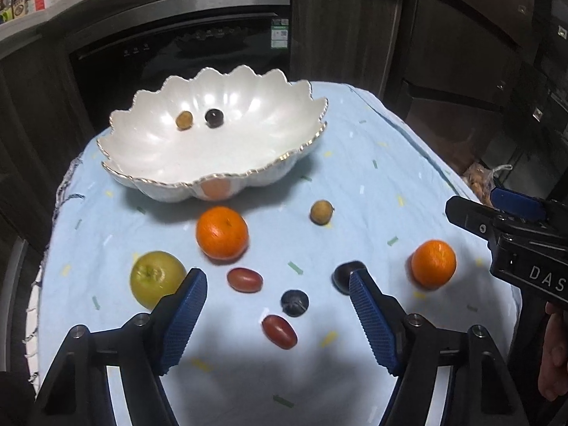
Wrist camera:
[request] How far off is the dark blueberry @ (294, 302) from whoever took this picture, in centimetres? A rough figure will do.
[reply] 17
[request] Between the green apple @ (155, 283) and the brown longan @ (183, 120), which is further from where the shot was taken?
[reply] brown longan
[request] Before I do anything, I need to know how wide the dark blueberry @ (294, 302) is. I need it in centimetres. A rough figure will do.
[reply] 2
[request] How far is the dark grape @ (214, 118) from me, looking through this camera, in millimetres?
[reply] 316
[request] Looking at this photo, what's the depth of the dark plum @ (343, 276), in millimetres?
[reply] 177
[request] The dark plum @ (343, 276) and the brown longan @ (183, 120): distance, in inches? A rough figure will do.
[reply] 12
